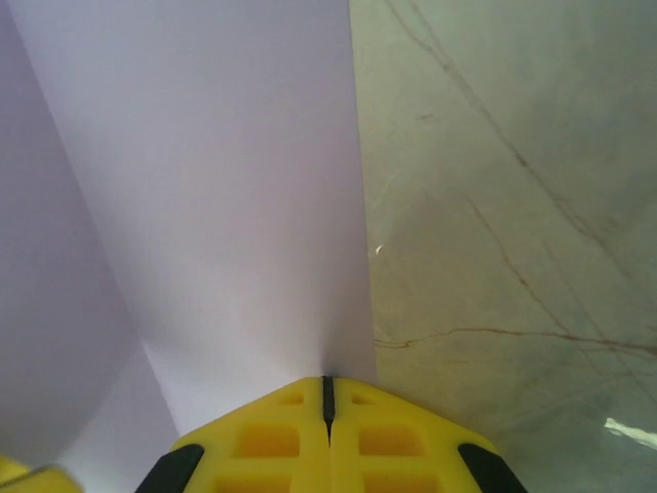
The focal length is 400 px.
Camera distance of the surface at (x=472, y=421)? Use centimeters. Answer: About 7.3 cm.
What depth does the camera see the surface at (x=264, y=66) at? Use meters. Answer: About 0.062 m.
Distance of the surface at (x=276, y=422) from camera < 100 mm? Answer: Yes
